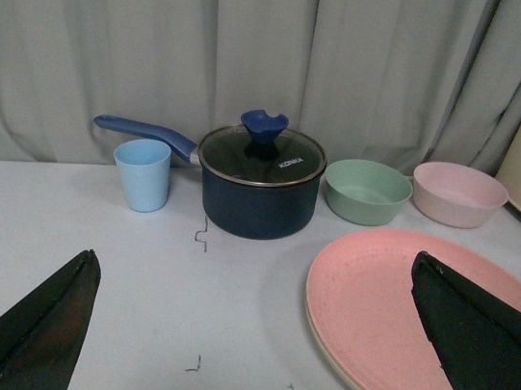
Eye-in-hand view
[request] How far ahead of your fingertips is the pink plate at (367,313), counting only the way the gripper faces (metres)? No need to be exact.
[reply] That'd be 0.19 metres.
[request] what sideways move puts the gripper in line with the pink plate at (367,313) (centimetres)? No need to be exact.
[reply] From here, 15 centimetres to the right.
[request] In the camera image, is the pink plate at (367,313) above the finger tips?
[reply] No.
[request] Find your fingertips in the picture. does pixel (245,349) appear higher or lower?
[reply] In the picture, pixel (245,349) appears lower than the fingertips.
